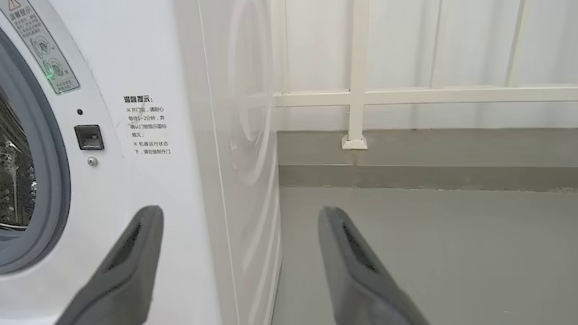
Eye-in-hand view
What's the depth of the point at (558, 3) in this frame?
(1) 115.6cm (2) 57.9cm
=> (1) 115.6cm
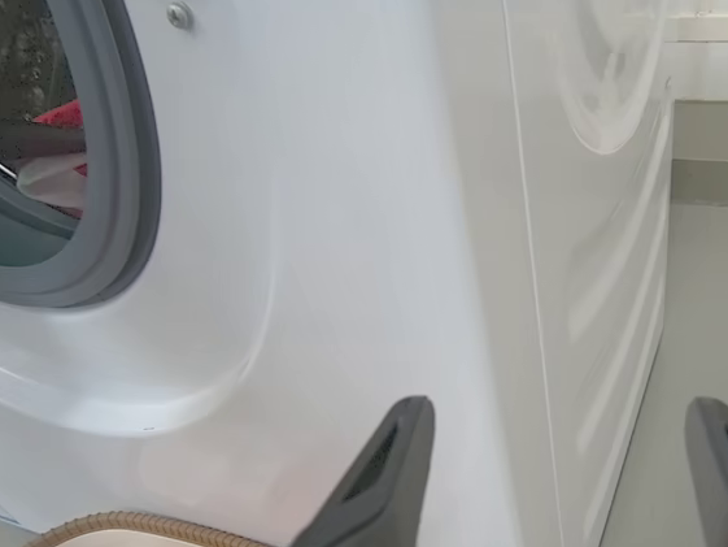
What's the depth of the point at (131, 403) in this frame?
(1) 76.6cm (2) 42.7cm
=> (2) 42.7cm
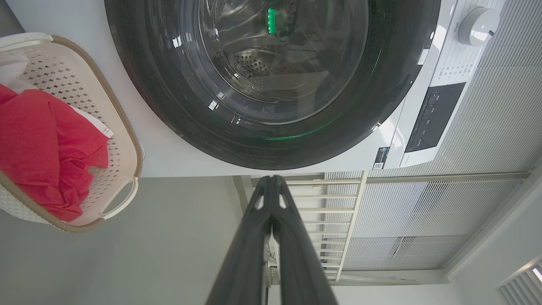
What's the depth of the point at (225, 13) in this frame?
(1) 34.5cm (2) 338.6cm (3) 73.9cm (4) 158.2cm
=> (1) 34.5cm
